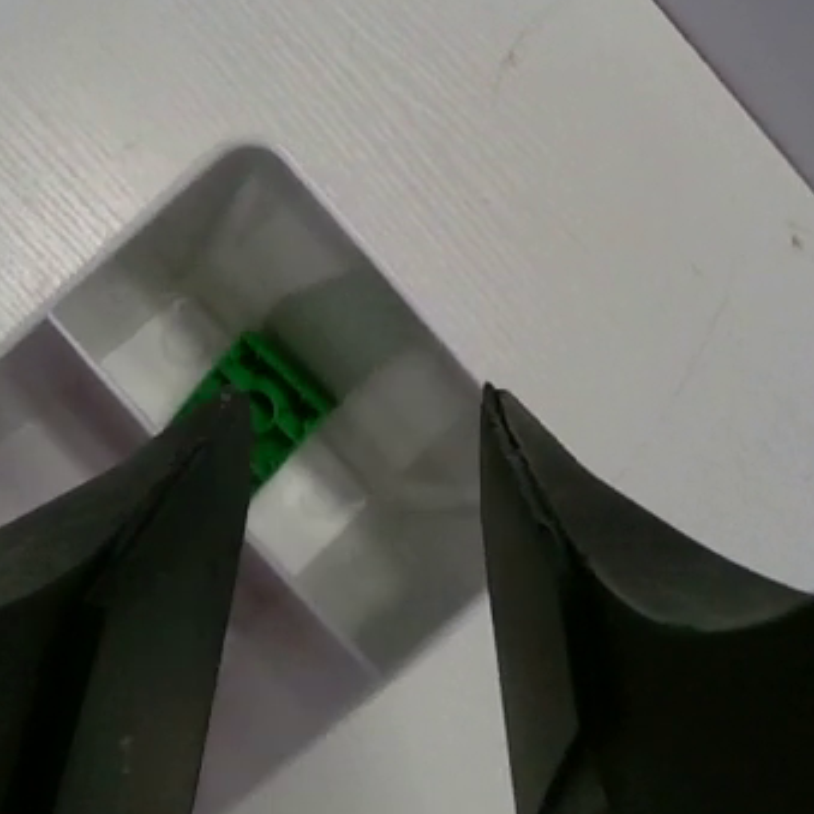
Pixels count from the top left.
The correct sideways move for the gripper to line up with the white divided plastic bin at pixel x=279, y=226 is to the left.
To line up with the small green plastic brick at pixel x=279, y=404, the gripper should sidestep left.
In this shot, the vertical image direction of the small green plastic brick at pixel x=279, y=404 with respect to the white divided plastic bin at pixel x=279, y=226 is down.
